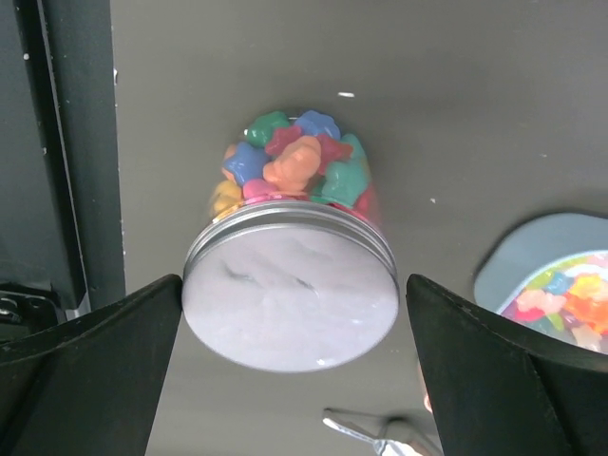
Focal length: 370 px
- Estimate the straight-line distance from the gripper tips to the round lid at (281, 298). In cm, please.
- approx. 1.2 centimetres
